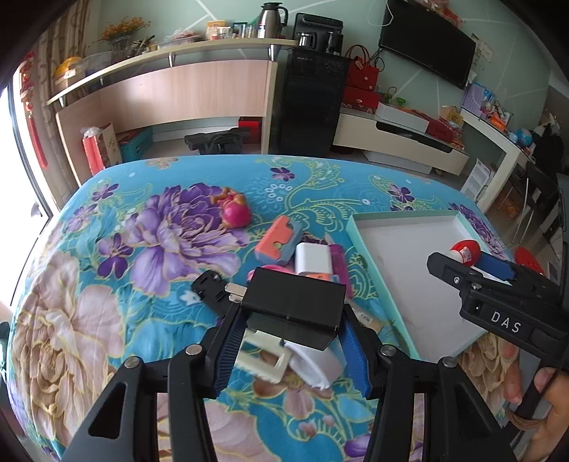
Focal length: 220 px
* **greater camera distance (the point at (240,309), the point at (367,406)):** The point at (367,406).
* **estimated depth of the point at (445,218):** 36.7 cm.
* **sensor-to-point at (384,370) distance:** 6.5 cm.
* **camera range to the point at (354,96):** 115.1 cm.
